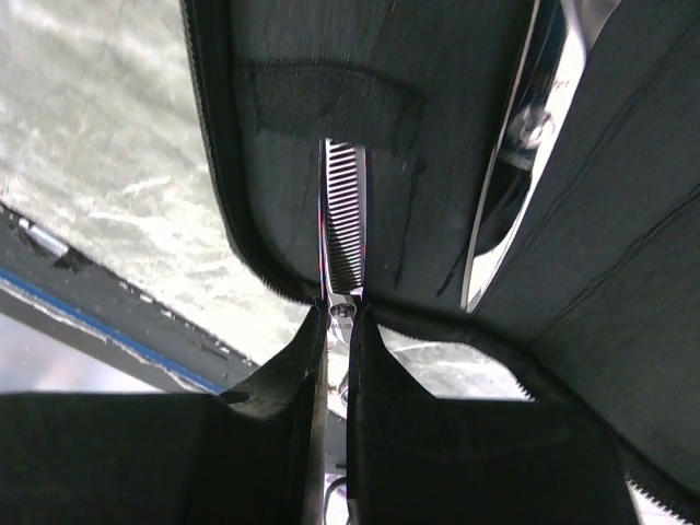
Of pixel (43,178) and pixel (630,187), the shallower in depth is pixel (630,187).
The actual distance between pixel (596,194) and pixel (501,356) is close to 8.0cm.
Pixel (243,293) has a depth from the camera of 18.1cm.
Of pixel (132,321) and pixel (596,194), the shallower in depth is pixel (596,194).
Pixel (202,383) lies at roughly 28.5cm from the camera.
